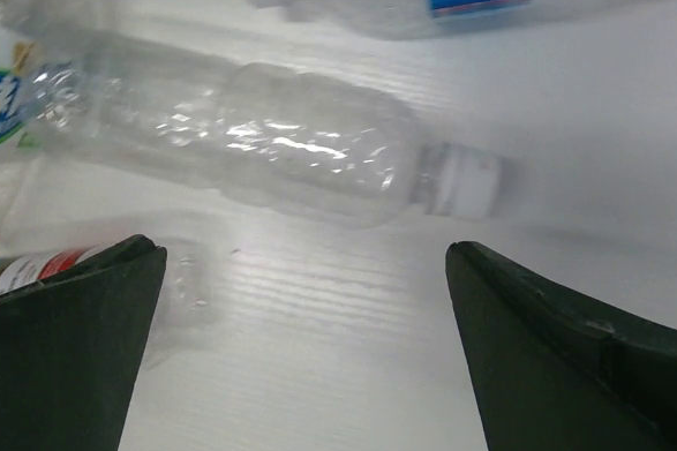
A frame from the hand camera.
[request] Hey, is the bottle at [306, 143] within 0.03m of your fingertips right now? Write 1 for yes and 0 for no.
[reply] 0
